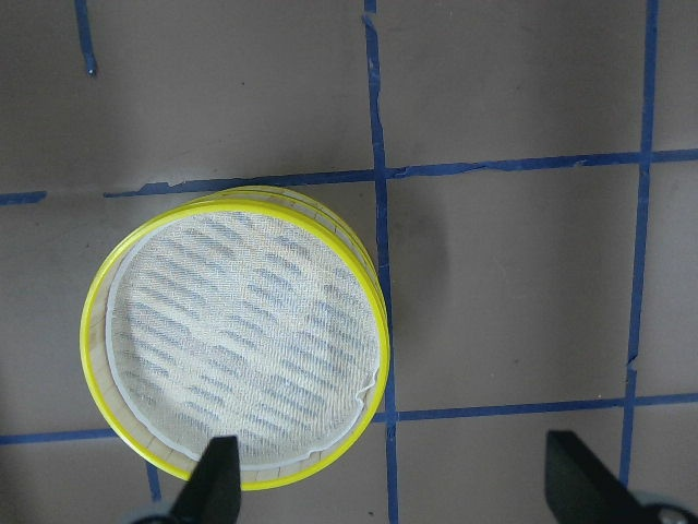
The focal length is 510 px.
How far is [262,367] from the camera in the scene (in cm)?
40.2

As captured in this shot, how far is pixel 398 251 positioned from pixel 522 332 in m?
0.143

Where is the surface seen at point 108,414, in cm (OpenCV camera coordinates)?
(-17.5, 10.9, 36.4)

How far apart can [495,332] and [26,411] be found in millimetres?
468

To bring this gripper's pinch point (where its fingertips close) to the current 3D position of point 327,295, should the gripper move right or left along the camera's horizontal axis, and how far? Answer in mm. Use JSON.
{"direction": "left", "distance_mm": 30}

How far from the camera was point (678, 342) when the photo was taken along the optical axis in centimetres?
48.5

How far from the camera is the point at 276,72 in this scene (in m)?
0.432

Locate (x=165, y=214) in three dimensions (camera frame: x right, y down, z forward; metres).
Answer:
(-0.125, -0.032, 0.342)

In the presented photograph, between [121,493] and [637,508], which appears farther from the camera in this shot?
[121,493]

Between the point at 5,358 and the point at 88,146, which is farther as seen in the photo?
the point at 5,358

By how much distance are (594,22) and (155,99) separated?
0.378 metres

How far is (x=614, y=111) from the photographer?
17.26 inches

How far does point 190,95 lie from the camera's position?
1.430 feet

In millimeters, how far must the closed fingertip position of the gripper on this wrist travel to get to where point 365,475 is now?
391

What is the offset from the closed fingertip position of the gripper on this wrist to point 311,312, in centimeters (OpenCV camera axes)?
(-4.3, -1.8, 23.2)

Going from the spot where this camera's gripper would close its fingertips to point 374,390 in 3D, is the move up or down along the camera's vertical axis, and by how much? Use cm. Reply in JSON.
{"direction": "down", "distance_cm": 3.7}

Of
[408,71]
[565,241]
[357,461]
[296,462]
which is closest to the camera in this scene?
[296,462]

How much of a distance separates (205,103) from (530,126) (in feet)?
0.925

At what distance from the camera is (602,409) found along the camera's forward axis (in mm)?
501

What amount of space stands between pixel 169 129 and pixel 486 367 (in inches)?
14.39

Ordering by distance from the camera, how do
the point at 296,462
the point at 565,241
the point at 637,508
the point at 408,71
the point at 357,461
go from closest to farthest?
the point at 637,508, the point at 296,462, the point at 408,71, the point at 565,241, the point at 357,461

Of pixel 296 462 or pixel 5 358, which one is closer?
pixel 296 462

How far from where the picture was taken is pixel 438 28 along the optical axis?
0.424 meters

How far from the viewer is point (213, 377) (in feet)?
1.320

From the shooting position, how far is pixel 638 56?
429 mm

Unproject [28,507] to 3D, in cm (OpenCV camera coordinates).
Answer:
(-33.8, 25.7, 52.7)

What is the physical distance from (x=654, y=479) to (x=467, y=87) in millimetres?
438
